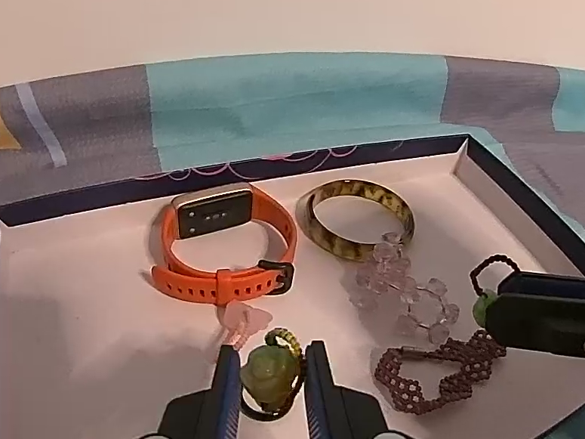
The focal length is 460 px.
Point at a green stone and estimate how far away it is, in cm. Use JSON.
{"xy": [271, 370], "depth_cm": 11.7}
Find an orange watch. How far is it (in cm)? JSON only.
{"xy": [212, 210], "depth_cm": 23.2}
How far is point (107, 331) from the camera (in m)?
0.192
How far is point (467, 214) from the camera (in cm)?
27.3
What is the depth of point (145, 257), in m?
0.226
